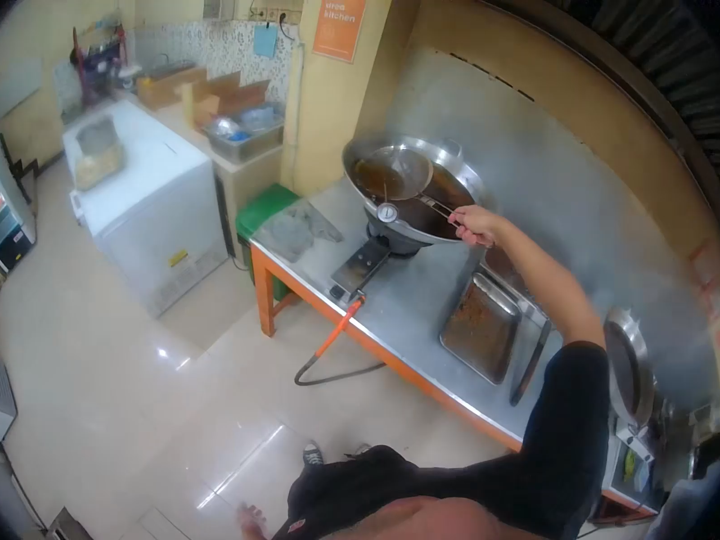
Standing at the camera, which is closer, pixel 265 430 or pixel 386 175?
pixel 386 175

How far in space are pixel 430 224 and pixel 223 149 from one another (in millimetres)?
1022

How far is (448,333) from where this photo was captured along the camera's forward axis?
869 mm

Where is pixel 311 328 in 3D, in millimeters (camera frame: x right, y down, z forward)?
(-280, 338, 1569)

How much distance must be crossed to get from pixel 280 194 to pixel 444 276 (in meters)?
0.95

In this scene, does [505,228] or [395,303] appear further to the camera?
[395,303]

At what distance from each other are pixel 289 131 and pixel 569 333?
134.5 centimetres

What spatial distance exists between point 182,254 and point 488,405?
5.046ft

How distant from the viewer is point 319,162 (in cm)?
125.4

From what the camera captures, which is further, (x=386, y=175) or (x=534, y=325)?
(x=534, y=325)

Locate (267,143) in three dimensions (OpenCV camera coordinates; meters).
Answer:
(-0.475, -0.658, 1.286)

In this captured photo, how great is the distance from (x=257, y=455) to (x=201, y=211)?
1.33 metres

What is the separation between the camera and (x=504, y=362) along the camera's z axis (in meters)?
0.83

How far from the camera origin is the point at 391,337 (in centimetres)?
81.7

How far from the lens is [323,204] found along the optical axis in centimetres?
103.6

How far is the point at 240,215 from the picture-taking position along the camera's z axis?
1.25 m

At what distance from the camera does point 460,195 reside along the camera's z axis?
940 millimetres

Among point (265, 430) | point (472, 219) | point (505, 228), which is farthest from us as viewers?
point (265, 430)

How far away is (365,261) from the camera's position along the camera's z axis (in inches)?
35.25

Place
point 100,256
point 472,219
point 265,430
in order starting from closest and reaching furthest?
point 472,219, point 100,256, point 265,430

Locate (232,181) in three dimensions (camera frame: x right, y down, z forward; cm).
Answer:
(-62.5, -43.9, 122.3)

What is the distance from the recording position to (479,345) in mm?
858

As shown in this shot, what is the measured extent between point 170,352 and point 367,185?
1.28 m
